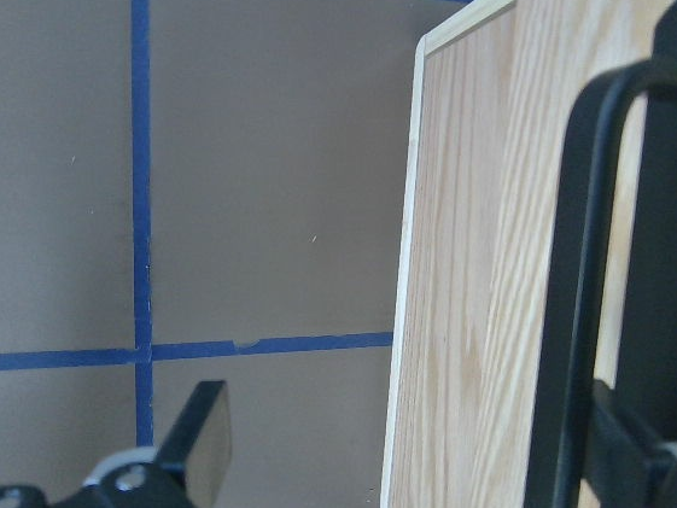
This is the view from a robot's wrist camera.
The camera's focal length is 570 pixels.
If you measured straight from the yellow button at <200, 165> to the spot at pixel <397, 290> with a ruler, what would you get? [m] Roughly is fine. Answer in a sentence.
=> No yellow button in view, so I can't say.
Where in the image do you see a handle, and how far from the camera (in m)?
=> <564, 273>, 0.13 metres
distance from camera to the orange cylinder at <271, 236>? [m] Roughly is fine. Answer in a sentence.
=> There isn't an orange cylinder in this view.
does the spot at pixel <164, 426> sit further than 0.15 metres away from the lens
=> Yes.
